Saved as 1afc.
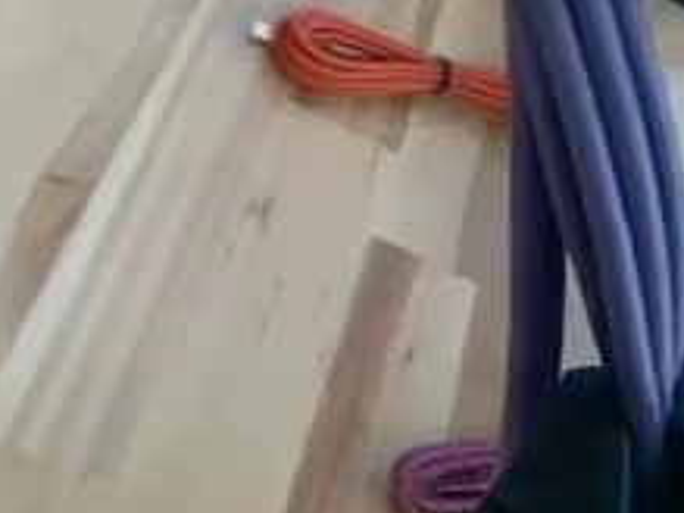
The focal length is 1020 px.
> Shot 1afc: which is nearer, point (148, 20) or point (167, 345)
point (167, 345)
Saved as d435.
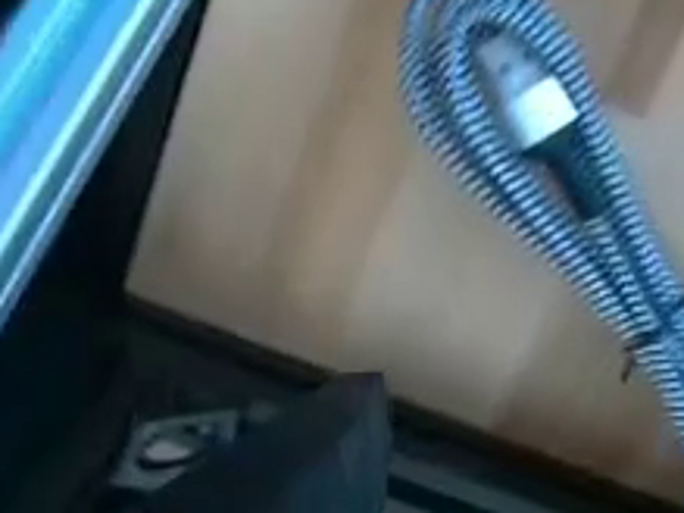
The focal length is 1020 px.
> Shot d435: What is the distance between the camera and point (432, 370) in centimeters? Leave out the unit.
24.6
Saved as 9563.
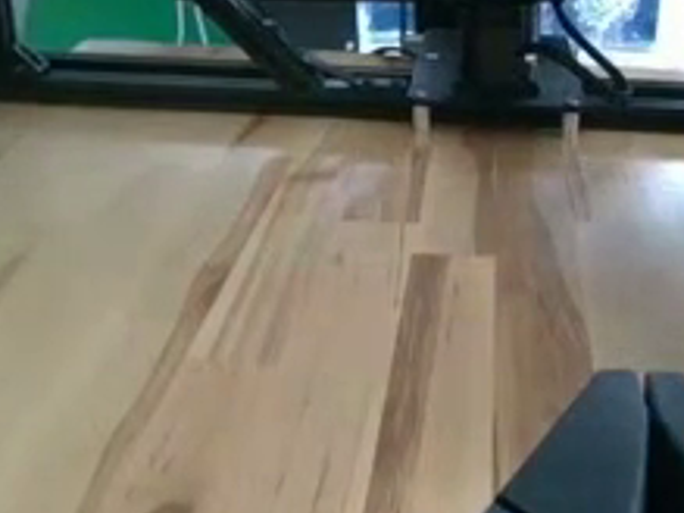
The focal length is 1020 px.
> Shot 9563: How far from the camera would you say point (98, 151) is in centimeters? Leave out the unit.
68.1
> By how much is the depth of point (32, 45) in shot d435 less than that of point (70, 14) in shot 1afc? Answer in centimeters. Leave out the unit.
16.0
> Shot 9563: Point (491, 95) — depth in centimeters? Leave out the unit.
70.9
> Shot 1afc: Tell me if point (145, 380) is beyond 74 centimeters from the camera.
No.
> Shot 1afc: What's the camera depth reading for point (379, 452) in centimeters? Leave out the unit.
32.6
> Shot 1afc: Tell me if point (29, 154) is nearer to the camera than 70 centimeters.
Yes.
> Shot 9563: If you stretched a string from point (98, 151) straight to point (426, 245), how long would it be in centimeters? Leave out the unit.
24.7
